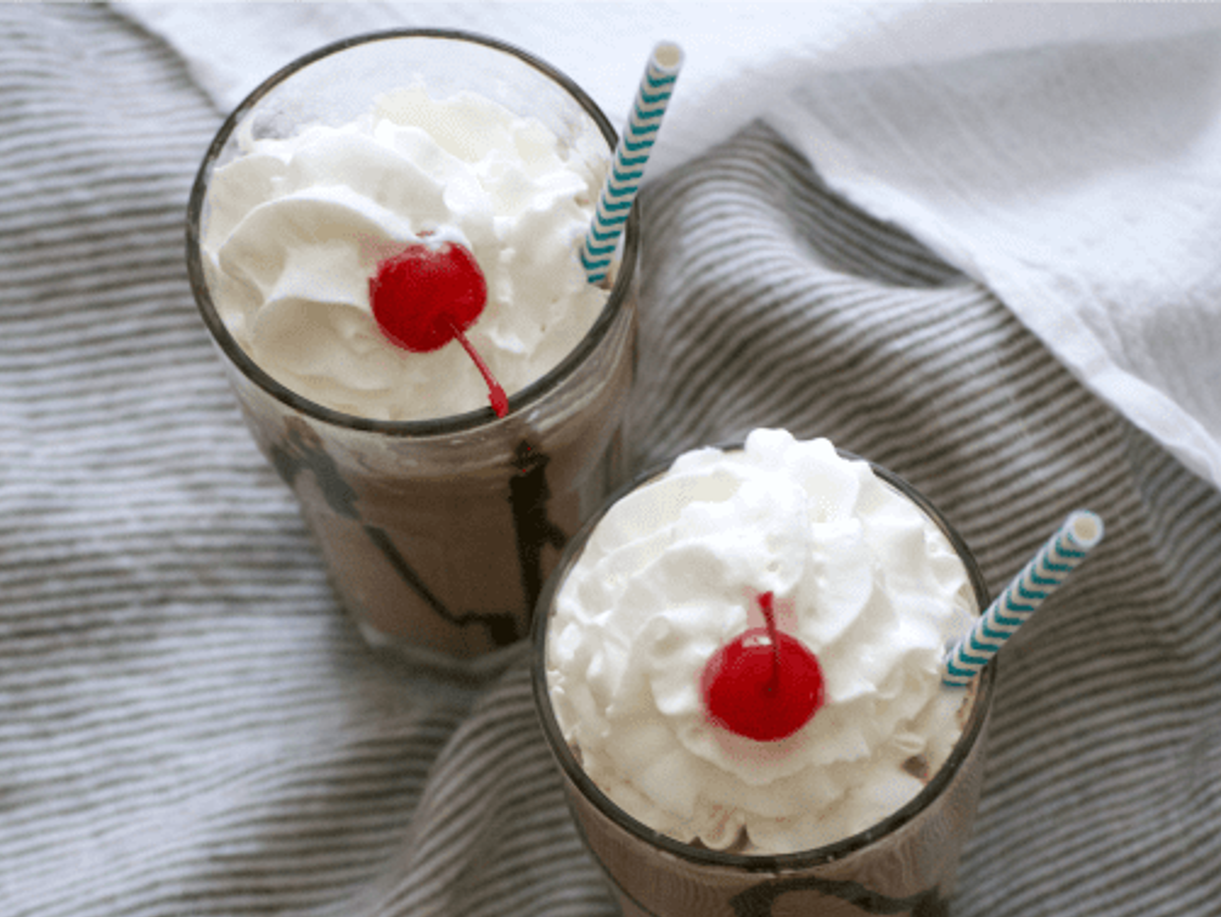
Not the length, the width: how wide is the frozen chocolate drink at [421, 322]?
about 3.3 inches
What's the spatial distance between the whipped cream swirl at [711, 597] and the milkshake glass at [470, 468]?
about 2.8 inches
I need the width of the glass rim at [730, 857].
about 3.2 inches
